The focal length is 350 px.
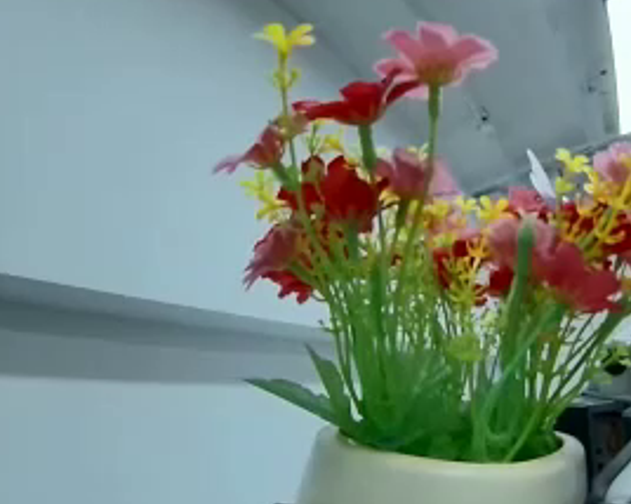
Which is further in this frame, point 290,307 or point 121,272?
point 290,307

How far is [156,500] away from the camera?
768mm

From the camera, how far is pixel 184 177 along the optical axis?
1.07 m

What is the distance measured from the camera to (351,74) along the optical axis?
2.16 meters

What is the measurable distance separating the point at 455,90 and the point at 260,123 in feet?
4.83

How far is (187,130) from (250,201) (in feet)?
0.95

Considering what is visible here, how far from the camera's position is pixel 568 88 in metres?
2.29

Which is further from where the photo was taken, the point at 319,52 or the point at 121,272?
the point at 319,52

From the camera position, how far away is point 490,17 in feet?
6.43

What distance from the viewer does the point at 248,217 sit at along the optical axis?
1.18m

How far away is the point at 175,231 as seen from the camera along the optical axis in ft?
3.23

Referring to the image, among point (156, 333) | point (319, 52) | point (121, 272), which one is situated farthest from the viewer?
point (319, 52)

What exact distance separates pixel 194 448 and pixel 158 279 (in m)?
0.44

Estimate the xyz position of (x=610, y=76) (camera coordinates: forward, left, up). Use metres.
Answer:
(2.147, -2.163, 1.582)

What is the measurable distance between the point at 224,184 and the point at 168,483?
2.757 feet

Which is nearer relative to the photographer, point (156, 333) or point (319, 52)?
point (156, 333)

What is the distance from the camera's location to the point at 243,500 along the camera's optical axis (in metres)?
0.89

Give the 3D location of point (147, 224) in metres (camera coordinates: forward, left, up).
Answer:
(0.934, 0.420, 0.076)

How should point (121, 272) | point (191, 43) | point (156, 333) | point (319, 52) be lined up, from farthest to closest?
point (319, 52) → point (191, 43) → point (156, 333) → point (121, 272)

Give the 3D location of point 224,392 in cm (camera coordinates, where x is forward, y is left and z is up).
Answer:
(103.1, 28.1, -39.3)

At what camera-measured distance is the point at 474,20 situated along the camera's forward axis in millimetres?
1995

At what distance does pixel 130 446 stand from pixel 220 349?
37.3cm

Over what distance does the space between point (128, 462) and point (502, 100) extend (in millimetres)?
3058
